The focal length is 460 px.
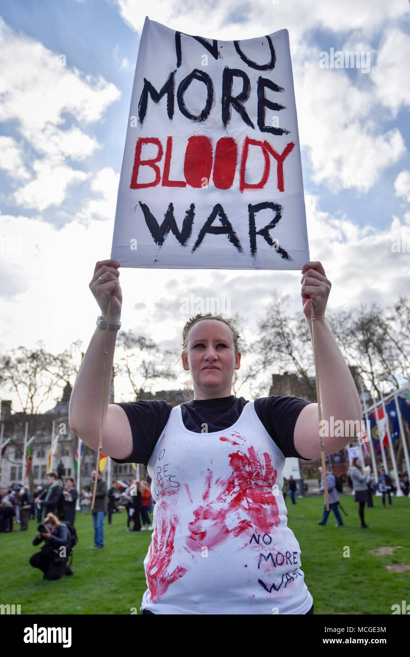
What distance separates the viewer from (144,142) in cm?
259

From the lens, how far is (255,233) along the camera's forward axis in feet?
8.04

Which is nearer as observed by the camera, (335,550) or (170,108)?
(170,108)

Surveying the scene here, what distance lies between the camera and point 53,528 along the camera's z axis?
345 inches

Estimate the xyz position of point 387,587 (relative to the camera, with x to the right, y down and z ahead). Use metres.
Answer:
(2.46, 3.50, 6.16)

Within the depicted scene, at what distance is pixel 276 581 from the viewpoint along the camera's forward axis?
1.61m

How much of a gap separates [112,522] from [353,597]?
54.5ft

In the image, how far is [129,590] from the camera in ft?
22.5

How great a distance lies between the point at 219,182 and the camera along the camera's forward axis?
2627 millimetres

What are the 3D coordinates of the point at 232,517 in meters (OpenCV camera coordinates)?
(0.10, 0.68, 1.65)

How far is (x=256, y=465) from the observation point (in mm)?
1743

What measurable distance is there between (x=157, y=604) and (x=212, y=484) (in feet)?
1.48

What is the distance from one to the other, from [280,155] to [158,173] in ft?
2.32

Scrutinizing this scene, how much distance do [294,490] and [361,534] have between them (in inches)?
522

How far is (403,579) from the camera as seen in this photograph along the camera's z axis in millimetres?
6461

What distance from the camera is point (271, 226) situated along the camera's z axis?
2438mm

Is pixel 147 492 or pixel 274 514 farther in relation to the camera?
pixel 147 492

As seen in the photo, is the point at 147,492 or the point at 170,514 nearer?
the point at 170,514

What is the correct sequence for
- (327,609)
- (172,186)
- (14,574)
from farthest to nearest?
(14,574) → (327,609) → (172,186)

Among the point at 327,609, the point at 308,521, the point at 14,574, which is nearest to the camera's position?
the point at 327,609

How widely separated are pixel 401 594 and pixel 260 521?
17.8 feet

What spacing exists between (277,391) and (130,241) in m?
42.1

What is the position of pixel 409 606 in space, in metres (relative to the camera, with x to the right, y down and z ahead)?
(2.37, 3.23, 5.28)
